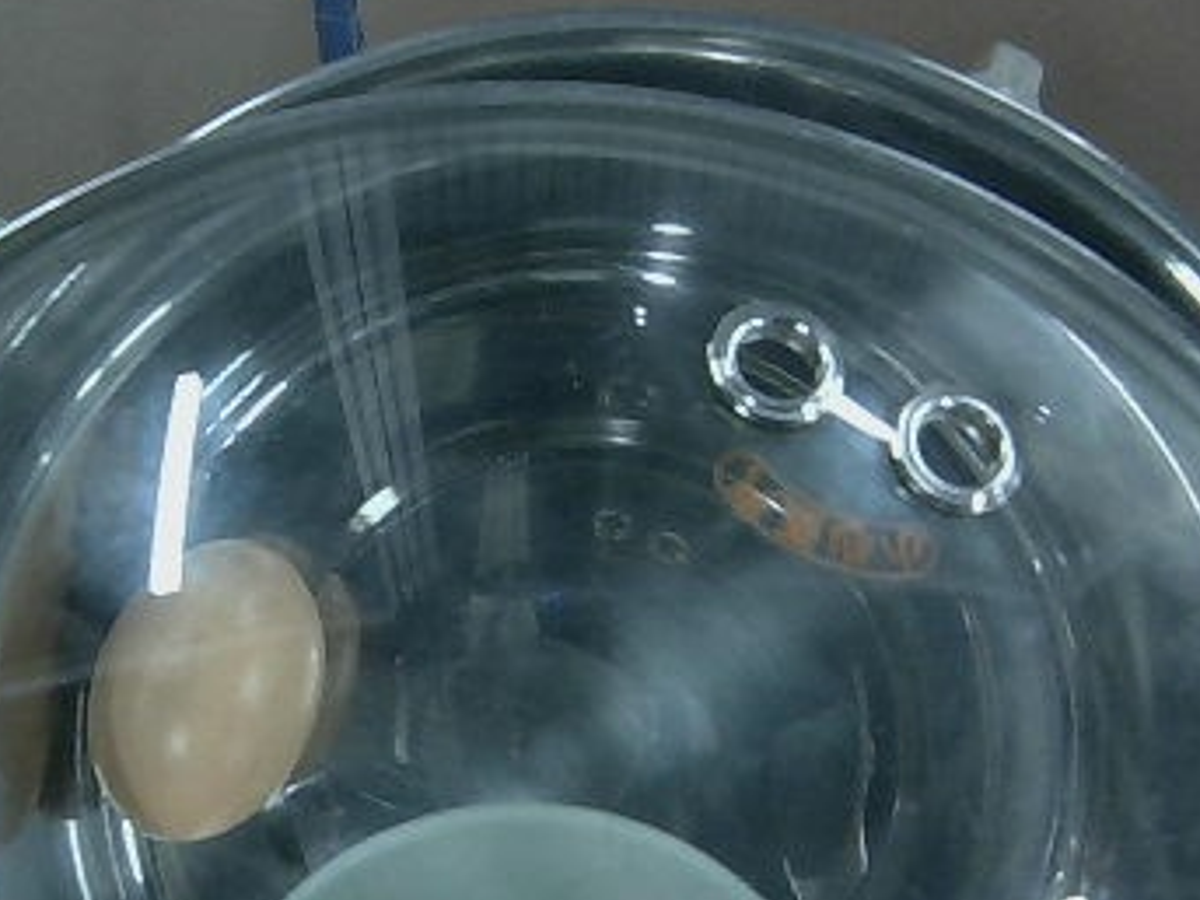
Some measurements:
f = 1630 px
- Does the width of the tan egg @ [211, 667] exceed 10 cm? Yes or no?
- No
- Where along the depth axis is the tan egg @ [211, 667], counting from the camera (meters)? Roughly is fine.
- 0.26 m
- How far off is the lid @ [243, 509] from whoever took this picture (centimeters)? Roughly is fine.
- 25 cm
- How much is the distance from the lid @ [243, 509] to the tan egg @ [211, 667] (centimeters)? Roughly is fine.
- 3 cm
